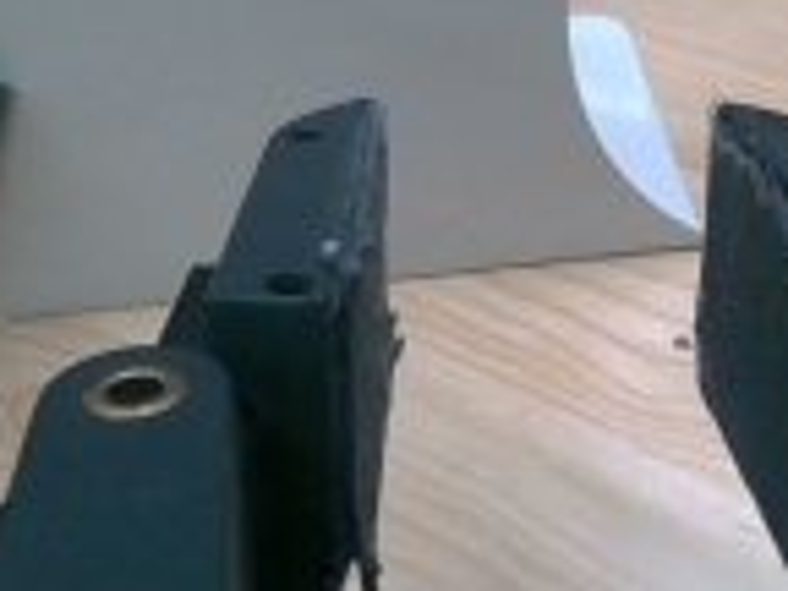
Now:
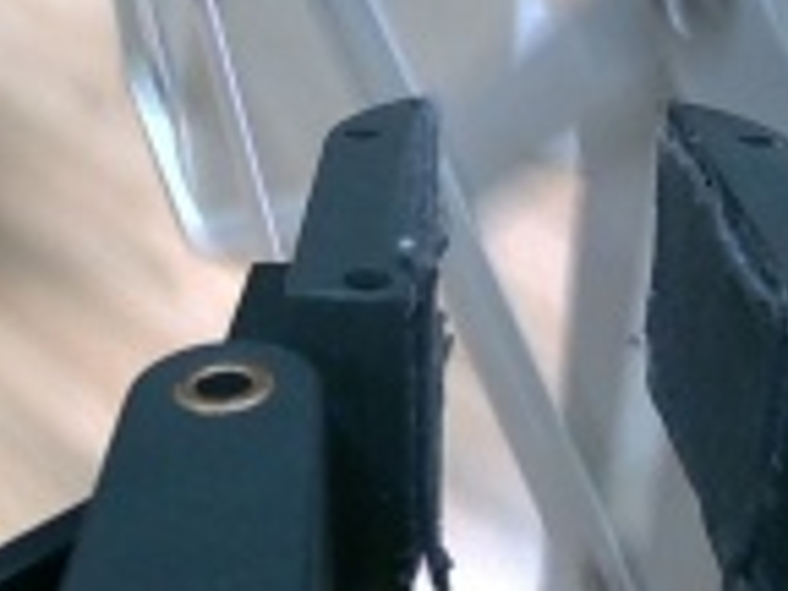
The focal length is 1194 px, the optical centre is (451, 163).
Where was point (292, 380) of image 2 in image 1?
on the gripper
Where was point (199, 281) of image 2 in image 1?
out of view
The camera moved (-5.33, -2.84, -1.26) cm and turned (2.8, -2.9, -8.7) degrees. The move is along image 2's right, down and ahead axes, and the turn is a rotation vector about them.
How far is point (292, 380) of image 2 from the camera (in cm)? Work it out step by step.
Match in image 1: it moves with the camera, so can't triangulate
Estimated depth ~ 7.3 cm
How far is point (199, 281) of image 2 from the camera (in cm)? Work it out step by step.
Match in image 1: out of view, so can't triangulate
Estimated depth ~ 28.3 cm
